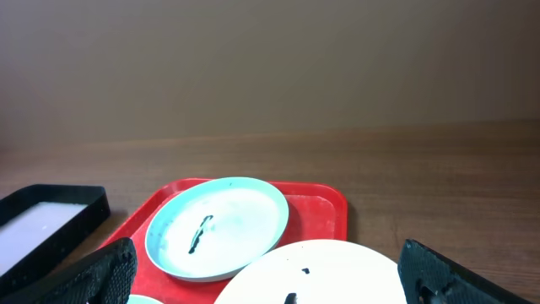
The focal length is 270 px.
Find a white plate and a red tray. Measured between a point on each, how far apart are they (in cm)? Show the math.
White plate: pixel (218, 226), depth ≈ 37.5 cm
Red tray: pixel (317, 203), depth ≈ 39.7 cm
Offset in the image plane ≈ 14.3 cm
Depth offset = 39.7 − 37.5 = 2.2 cm
Distance = √(offset in the image plane² + depth offset²) = √(14.3² + 2.2²) = 14.5 cm
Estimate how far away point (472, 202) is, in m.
0.358
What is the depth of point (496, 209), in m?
0.340
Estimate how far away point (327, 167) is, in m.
0.477
